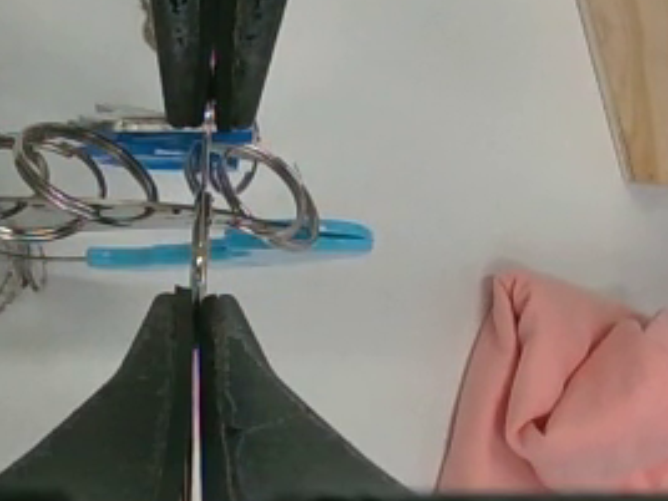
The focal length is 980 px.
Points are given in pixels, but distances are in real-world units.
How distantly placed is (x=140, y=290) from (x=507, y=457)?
197 millimetres

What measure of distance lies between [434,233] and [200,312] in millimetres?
301

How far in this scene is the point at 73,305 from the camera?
313mm

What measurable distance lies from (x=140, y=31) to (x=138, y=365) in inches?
8.90

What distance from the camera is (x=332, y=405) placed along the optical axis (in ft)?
1.31

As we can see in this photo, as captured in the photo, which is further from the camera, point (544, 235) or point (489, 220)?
point (544, 235)

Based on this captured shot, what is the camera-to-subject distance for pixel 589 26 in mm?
481

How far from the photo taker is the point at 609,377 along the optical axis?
1.439 feet

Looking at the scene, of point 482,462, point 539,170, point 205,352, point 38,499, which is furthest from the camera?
point 539,170

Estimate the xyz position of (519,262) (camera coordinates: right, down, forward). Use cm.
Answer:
(8.6, 0.5, 47.2)

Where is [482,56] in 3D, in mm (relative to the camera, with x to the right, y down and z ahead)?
(64, -86, 436)

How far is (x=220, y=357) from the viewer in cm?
11.5

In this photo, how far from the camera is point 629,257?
534mm

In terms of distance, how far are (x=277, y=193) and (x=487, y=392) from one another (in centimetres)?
14.3

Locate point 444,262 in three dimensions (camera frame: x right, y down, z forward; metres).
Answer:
(0.047, 0.005, 0.436)

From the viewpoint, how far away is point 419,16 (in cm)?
40.6

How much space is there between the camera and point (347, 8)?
37.8 centimetres

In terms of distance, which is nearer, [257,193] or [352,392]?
[257,193]

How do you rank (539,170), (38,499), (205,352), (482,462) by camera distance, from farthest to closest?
(539,170)
(482,462)
(205,352)
(38,499)

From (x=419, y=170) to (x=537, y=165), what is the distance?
8.1 centimetres

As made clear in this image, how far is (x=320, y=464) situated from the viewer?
85mm

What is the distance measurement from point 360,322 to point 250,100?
0.28 metres

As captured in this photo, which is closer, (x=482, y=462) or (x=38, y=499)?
(x=38, y=499)
